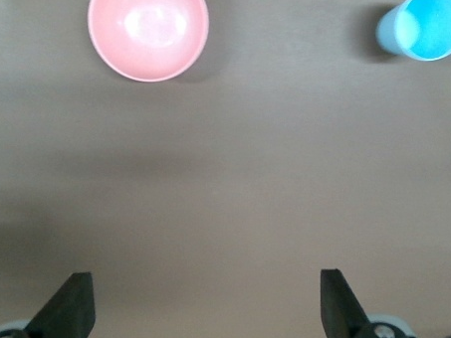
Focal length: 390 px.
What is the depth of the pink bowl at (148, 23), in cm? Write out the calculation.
Real size ≈ 13.4 cm
Edges: (88, 20), (208, 20)
Size in the image = 208 - 88 = 120 px
Distance = focal length · real size / size in the image = 390 · 13.4 / 120 = 43.5 cm
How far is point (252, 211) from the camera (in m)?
0.530
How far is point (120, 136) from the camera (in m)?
0.507
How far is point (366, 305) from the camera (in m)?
0.562
